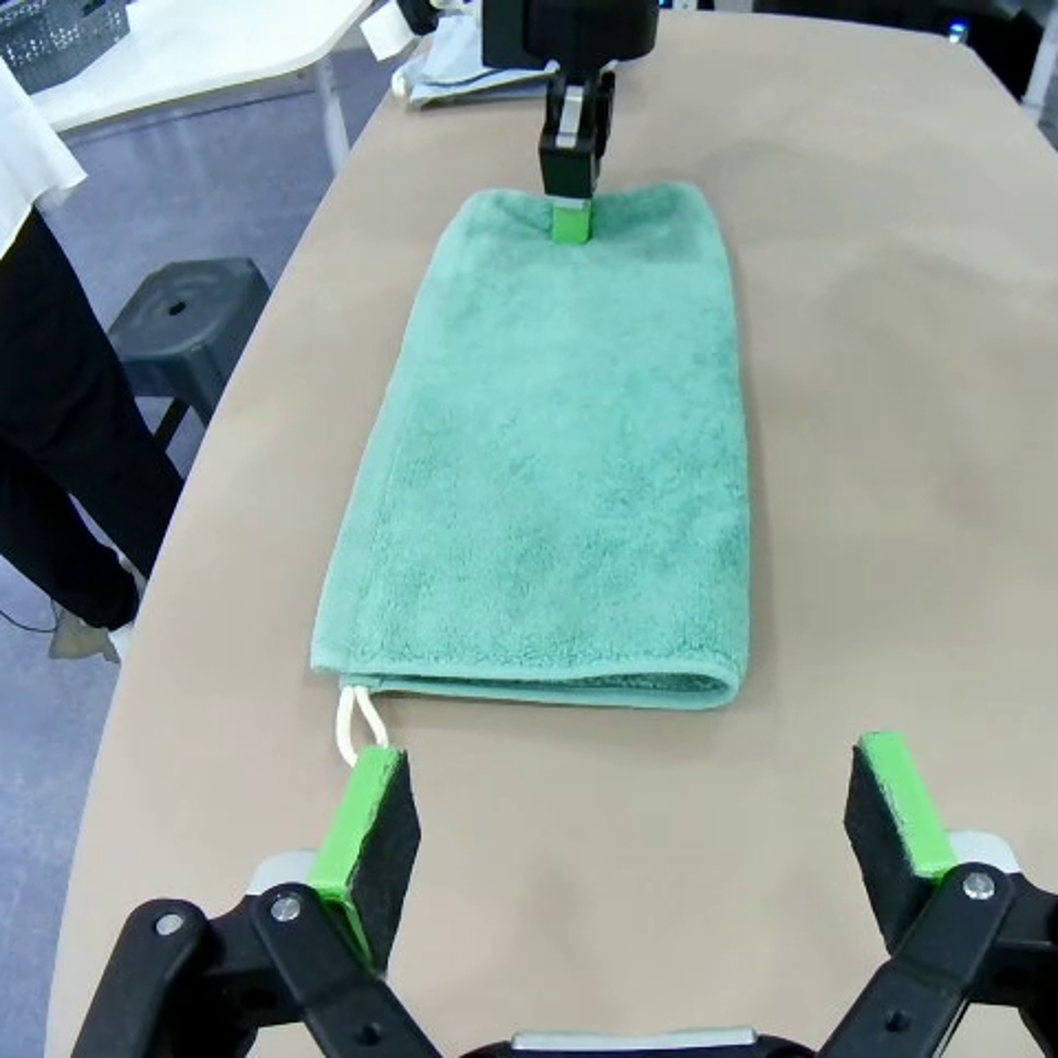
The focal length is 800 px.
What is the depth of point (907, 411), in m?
0.390
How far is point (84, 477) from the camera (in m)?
0.802
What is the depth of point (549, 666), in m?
0.299
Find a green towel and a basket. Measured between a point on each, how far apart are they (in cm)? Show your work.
Green towel: at (541, 545), depth ≈ 34.2 cm
Basket: at (47, 42), depth ≈ 74.7 cm
Gap in the image plane ≈ 106.7 cm
Depth gap = 74.7 − 34.2 = 40.5 cm
Total distance = √(gap in the image plane² + depth gap²) = √(106.7² + 40.5²) = 114.1 cm
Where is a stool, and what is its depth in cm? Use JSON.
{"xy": [179, 336], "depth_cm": 112.8}
